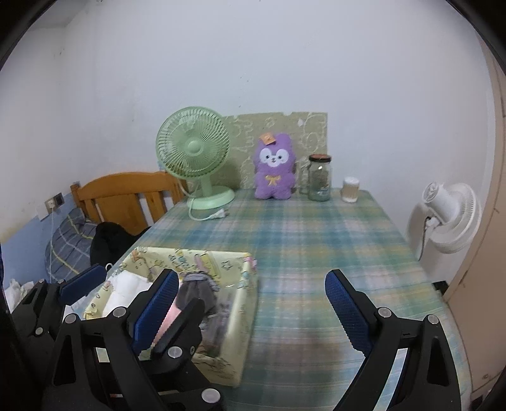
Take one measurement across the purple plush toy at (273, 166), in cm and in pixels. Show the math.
True span ≈ 12.4 cm
Edge pixels: (255, 166), (293, 166)
Span in pixels = 293 − 255 = 38 px
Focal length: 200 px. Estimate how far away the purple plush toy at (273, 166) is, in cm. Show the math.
Depth = focal length × true span ÷ span in pixels = 200 × 12.4 ÷ 38 = 65.3 cm
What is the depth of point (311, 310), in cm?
26.5
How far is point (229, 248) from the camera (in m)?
0.430
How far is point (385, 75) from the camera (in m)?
0.428
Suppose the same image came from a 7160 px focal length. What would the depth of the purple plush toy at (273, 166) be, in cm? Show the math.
Depth = focal length × true span ÷ span in pixels = 7160 × 12.4 ÷ 38 = 2336.4 cm
